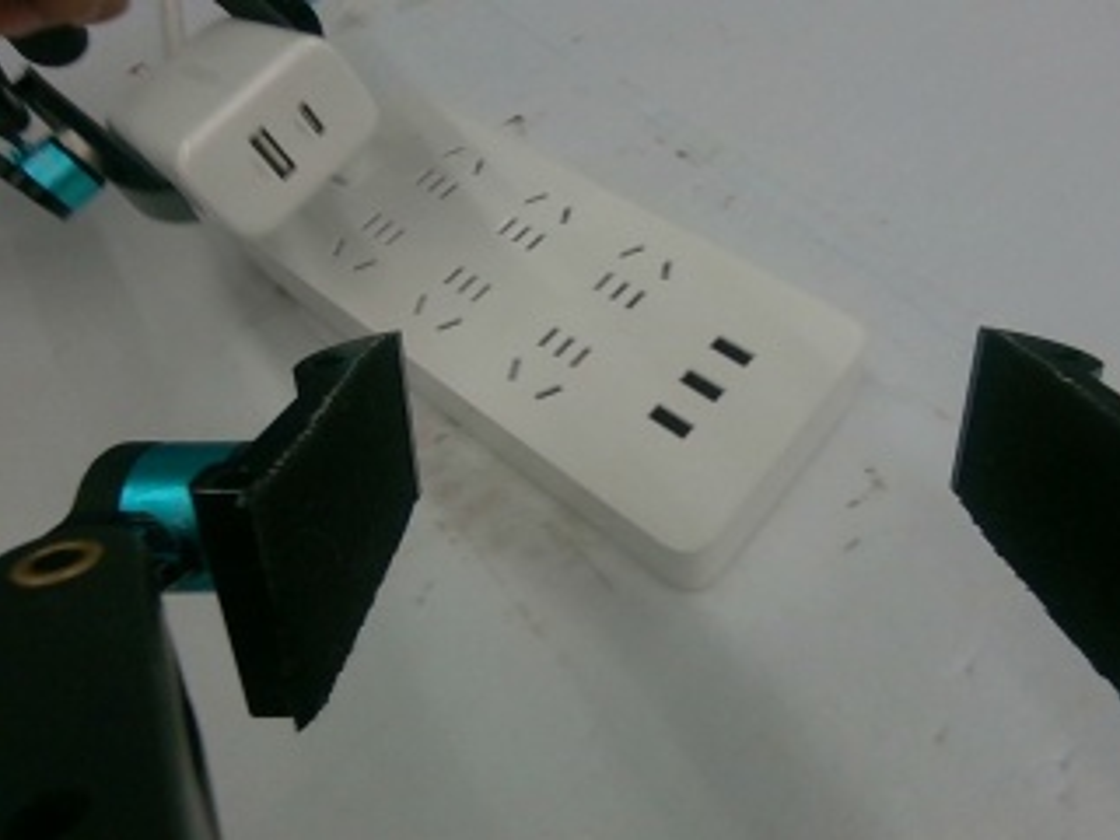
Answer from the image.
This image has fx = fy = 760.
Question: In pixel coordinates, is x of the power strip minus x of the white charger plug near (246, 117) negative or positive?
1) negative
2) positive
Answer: 2

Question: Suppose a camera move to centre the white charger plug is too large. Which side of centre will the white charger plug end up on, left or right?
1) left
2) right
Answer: 2

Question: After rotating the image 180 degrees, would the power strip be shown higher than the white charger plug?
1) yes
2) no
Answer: 1

